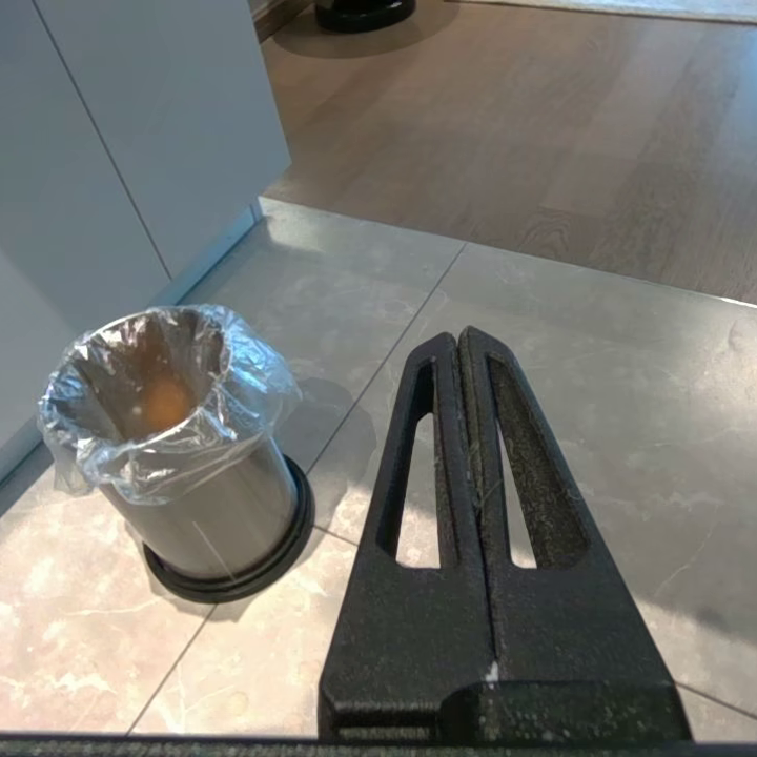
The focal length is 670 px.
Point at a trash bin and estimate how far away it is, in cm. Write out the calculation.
Location: (170, 395)
Opposite edges: (80, 338), (303, 545)
Apparent size = √((303 - 80)² + (545 - 338)²) = 304 px
True size ≈ 36.0 cm
Distance = focal length × true size / apparent size = 670 × 36.0 / 304 = 79.3 cm
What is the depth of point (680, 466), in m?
0.85
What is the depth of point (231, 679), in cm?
75.8
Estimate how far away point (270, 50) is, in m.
1.83
